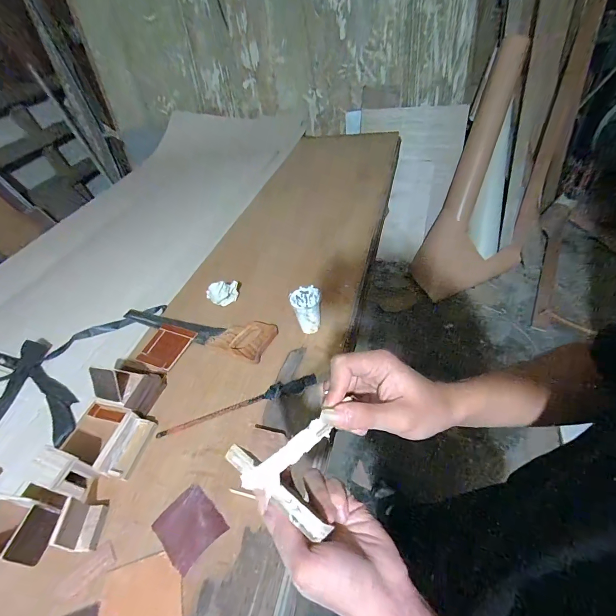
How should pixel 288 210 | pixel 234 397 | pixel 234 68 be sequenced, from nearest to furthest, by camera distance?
1. pixel 234 397
2. pixel 288 210
3. pixel 234 68

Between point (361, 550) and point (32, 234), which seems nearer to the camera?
point (361, 550)

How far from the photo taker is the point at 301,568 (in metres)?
0.25

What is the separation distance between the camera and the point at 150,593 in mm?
452

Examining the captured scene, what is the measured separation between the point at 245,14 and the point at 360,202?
58.43 inches

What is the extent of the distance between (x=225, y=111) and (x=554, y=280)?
2285 mm

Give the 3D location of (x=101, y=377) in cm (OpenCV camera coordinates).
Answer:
(-39.5, 13.4, 63.1)

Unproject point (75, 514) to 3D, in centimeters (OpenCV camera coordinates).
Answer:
(-35.5, 31.6, 50.3)

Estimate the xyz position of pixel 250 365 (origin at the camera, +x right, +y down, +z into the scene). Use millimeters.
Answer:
(-122, 122, 706)

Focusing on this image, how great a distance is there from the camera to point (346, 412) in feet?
0.82

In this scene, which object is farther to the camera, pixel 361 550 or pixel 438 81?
pixel 438 81

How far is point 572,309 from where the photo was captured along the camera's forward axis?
1.71 meters

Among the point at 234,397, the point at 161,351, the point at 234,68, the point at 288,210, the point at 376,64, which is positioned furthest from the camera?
the point at 234,68

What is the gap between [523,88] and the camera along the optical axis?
1.44 metres

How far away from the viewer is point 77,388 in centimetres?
72.2

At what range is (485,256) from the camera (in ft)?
6.72

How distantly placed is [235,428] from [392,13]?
2.18 m

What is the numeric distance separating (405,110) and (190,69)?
1391 millimetres

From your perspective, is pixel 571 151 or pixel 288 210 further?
pixel 571 151

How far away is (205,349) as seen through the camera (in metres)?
0.74

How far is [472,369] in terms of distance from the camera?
5.246 feet

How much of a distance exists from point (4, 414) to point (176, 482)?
432mm

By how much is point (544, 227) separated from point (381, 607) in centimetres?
235.6
